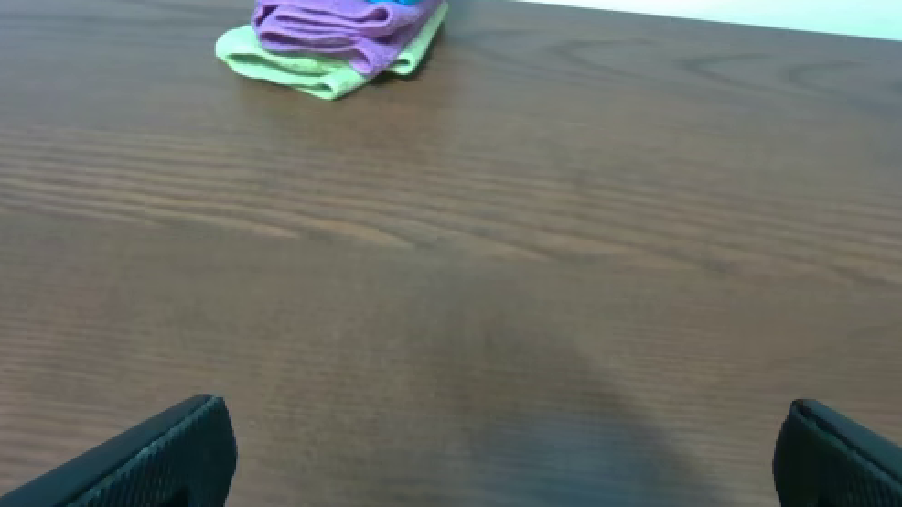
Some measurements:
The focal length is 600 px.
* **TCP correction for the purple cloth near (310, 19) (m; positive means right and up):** (-0.131, +0.016)
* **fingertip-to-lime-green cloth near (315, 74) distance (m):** 0.377
